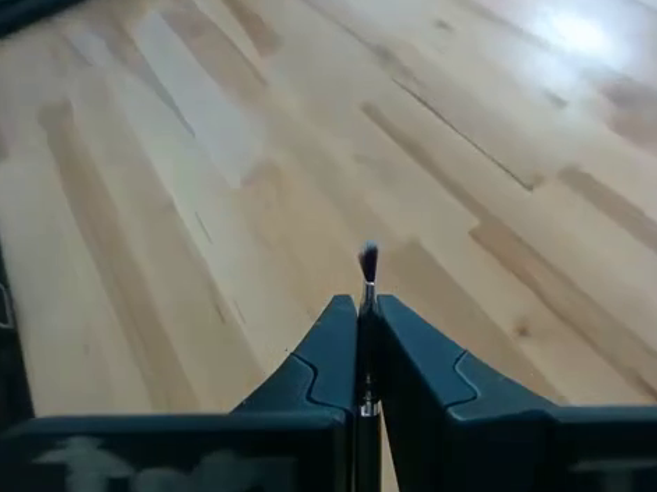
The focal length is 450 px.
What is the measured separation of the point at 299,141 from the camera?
0.387 m

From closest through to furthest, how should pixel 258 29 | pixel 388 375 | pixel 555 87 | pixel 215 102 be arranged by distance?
pixel 388 375
pixel 555 87
pixel 215 102
pixel 258 29

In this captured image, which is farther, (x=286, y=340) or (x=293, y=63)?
(x=293, y=63)

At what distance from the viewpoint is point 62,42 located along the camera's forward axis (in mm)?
537

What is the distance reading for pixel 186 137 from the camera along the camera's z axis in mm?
412

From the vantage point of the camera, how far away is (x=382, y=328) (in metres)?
0.092

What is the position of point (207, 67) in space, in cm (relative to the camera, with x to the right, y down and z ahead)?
(-12.4, -18.3, 46.4)

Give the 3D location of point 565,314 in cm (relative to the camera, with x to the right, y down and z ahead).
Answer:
(14.3, 4.1, 27.4)

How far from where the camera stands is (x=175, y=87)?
0.455m

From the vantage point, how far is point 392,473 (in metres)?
0.244

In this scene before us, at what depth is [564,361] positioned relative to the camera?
26.0 centimetres

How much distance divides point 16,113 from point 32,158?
0.085 meters

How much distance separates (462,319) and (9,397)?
30.2 cm

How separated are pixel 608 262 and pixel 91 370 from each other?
1.132 ft

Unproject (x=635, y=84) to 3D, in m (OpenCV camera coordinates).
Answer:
(0.246, -0.130, 0.360)

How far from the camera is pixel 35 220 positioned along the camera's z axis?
1.272 feet

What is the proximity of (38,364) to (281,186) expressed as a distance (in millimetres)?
214

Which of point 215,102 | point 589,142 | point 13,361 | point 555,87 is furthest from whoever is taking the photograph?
point 215,102

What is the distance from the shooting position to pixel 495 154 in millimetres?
346

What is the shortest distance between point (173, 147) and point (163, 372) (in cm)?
20.7

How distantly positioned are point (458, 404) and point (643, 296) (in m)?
0.273

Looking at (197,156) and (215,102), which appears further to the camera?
(215,102)

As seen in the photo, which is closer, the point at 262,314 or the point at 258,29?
the point at 262,314
